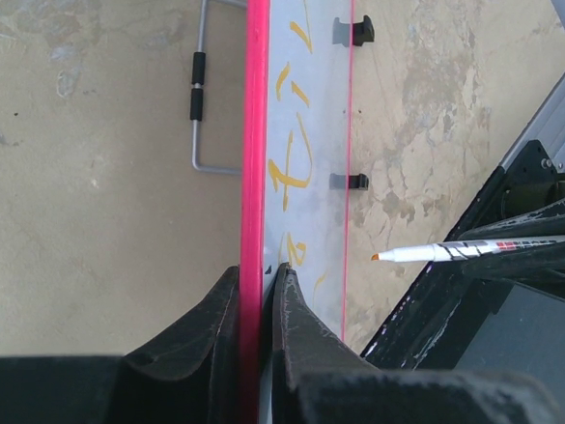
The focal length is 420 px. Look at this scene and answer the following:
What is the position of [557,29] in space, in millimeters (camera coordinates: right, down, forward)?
(387, -257, 576)

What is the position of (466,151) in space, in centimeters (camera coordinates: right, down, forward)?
(22.4, -7.4, 50.1)

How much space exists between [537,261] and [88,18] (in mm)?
344

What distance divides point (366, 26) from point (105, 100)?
24.4 centimetres

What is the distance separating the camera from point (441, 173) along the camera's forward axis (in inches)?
19.05

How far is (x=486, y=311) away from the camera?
51.3cm

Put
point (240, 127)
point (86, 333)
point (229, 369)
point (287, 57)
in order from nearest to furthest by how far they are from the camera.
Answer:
point (229, 369), point (287, 57), point (86, 333), point (240, 127)

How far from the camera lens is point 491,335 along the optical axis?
1.696 feet

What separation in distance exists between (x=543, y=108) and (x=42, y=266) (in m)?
0.619

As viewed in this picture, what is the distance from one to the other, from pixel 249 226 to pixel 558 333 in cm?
62.9

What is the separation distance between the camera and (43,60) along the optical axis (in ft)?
0.999

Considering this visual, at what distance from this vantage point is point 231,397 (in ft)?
0.353

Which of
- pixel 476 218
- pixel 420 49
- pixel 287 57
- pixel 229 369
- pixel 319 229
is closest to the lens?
pixel 229 369

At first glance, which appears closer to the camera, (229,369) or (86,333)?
(229,369)

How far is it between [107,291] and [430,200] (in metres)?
0.352

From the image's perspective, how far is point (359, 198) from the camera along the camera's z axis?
17.04 inches

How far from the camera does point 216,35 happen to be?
1.186 ft

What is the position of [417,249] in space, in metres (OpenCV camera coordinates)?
(0.069, 0.019, 0.214)

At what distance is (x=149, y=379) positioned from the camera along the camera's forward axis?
1.75 inches

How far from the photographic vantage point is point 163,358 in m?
0.072

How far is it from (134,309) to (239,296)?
255mm

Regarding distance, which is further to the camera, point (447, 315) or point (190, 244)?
point (447, 315)

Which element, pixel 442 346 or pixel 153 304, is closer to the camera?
pixel 153 304
